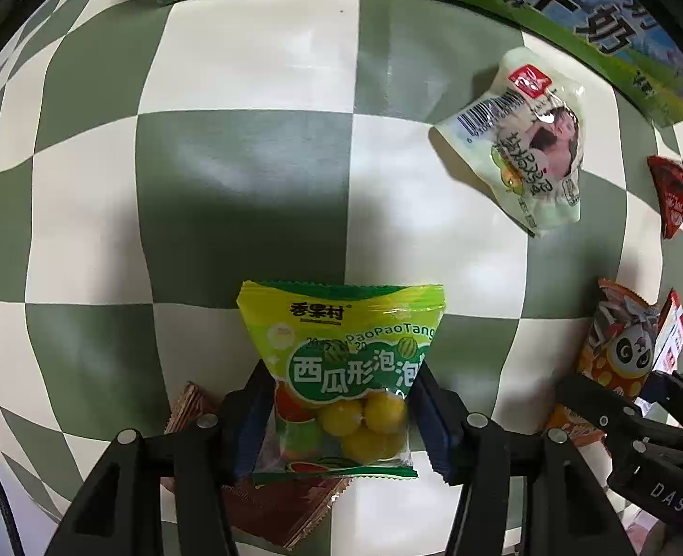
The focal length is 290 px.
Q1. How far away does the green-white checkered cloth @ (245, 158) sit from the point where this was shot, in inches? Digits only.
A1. 3.7

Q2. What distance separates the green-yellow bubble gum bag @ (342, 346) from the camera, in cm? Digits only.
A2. 8.7

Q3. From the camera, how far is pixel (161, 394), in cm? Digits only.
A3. 11.0

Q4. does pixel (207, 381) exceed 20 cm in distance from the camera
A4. no

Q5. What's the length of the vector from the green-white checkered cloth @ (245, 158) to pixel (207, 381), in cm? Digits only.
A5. 9.4

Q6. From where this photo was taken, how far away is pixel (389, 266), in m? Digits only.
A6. 0.107

